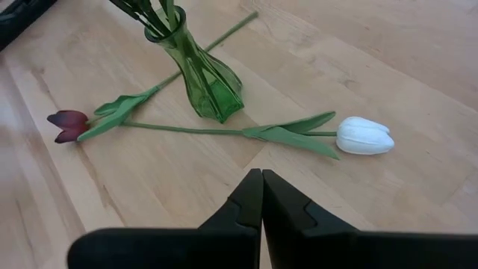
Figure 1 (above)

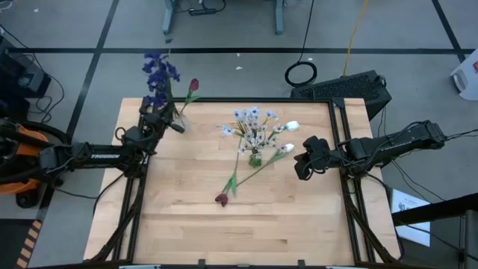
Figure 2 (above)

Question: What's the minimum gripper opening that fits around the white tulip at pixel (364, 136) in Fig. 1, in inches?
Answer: 1.2 inches.

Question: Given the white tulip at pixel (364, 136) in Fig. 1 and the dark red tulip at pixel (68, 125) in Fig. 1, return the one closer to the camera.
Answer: The white tulip.

